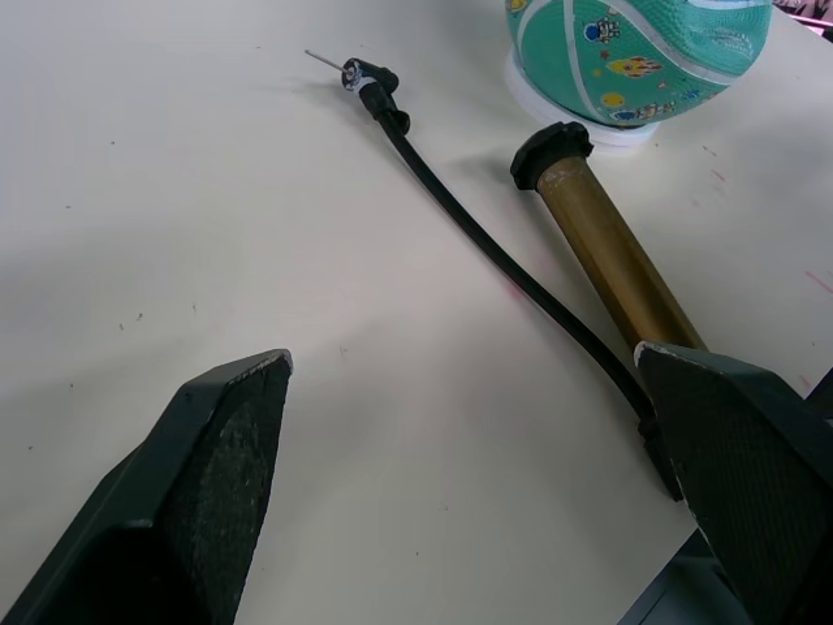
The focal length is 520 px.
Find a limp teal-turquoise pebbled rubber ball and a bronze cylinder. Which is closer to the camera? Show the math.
Limp teal-turquoise pebbled rubber ball: pixel (634, 61), depth ≈ 25.9 cm
Bronze cylinder: pixel (643, 306), depth ≈ 21.6 cm
Depths: 21.6 < 25.9
Closer: bronze cylinder
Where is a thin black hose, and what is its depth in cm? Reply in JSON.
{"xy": [591, 344], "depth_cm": 21.4}
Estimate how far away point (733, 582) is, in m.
0.073
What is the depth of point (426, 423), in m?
0.177
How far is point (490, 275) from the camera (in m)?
0.228
